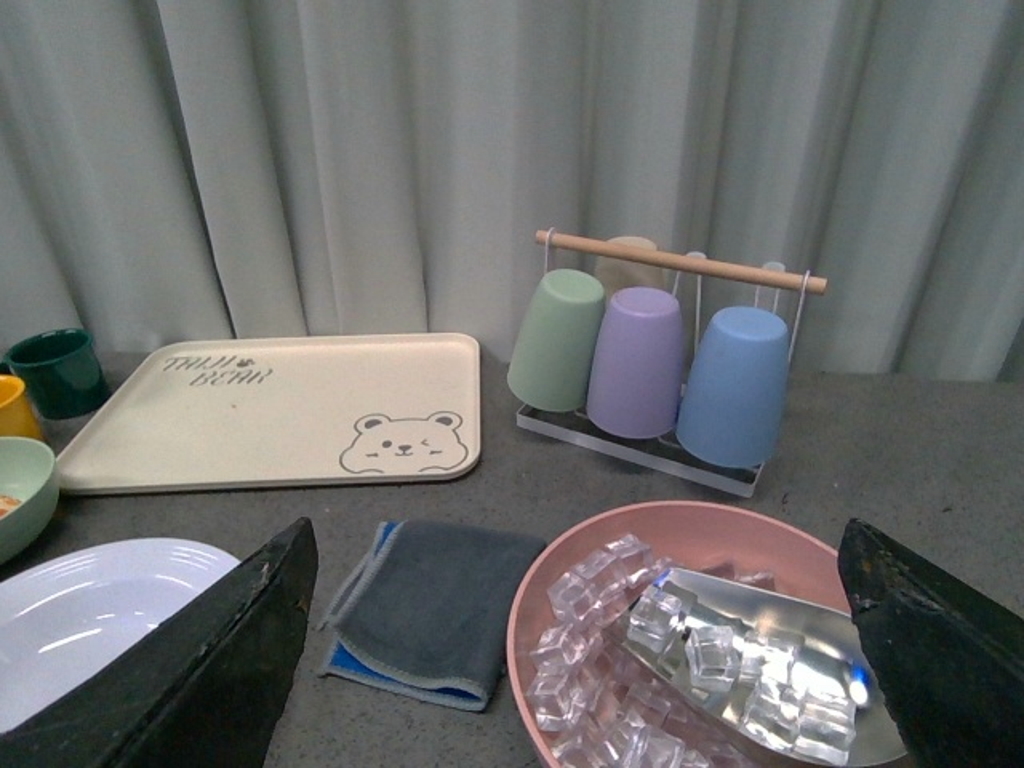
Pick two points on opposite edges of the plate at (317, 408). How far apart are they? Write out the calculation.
Real span ≈ 38.3 cm
Edge pixels: (91, 419), (478, 405)
Apparent span = sqrt((478 - 91)^2 + (419 - 405)^2) = 387 px
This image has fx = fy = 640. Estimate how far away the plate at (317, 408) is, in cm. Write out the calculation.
Depth = focal length * real span / apparent span = 640 * 38.3 / 387 = 63.3 cm
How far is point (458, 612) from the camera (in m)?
0.411
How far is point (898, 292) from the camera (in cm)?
68.8
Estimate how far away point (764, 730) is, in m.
0.277
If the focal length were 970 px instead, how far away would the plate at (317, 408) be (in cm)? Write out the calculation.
Depth = focal length * real span / apparent span = 970 * 38.3 / 387 = 96.0 cm
